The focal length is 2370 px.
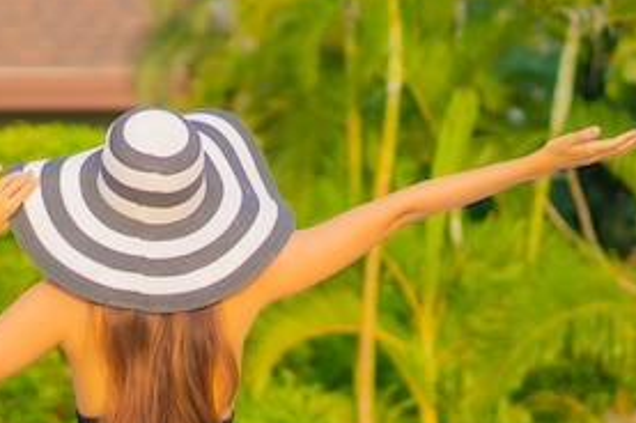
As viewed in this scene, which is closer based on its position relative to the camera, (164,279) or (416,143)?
(164,279)

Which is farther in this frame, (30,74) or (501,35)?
(30,74)

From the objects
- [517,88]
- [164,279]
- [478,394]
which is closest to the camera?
[164,279]

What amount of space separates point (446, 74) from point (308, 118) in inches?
37.1

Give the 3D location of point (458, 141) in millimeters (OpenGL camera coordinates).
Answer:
(844, 422, -14308)

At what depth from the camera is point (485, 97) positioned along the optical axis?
627 inches

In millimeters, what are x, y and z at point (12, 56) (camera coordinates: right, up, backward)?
(-3396, 1723, -26379)

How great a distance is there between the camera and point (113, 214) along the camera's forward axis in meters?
5.09

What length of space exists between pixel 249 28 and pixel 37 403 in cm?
268

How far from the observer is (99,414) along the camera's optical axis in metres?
5.09

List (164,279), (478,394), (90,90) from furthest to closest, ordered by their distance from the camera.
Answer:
(90,90) > (478,394) > (164,279)

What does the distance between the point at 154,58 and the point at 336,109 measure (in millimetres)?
3119

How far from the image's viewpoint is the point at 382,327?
14.5m

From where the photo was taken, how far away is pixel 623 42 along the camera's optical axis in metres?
16.2

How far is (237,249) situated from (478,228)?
9792 millimetres

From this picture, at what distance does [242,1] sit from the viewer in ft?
48.8

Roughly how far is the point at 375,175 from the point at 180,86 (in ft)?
30.5

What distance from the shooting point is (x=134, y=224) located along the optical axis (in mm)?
5079

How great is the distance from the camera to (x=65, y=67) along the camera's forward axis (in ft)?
85.7

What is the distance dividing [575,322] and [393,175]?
1747 millimetres

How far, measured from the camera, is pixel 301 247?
5.17 meters

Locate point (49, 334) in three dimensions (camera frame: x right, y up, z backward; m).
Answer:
(-0.57, -0.26, -5.06)
